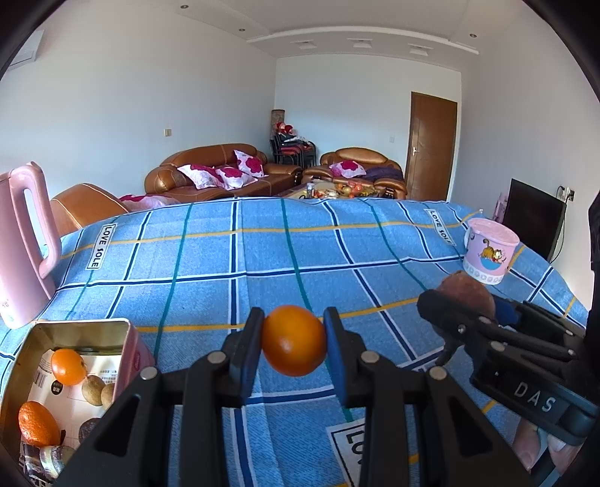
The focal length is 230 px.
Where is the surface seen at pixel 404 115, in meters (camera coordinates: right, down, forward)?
(1.948, -2.471, 3.143)

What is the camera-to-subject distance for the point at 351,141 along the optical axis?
12.120ft

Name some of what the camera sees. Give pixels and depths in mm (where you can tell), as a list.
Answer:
- open tin (71,371)
- blue checked table (263,262): 291 mm

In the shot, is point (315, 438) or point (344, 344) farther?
point (315, 438)

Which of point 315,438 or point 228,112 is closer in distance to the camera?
point 315,438

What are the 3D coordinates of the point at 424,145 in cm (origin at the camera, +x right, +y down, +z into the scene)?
(233.6, -198.2, 326.0)

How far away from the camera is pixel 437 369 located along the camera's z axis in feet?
0.208

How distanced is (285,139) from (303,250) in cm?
386.1

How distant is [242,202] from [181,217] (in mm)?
104

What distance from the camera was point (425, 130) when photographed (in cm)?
313.1

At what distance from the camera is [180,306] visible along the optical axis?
0.741 ft

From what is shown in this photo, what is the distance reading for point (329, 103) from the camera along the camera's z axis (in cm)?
350.8

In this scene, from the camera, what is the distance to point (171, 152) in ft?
7.334

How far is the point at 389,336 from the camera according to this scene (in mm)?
200

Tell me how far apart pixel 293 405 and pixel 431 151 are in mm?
4445

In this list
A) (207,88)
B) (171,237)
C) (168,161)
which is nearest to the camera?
(171,237)

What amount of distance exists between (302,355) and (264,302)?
5.78 inches

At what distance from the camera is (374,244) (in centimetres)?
34.1
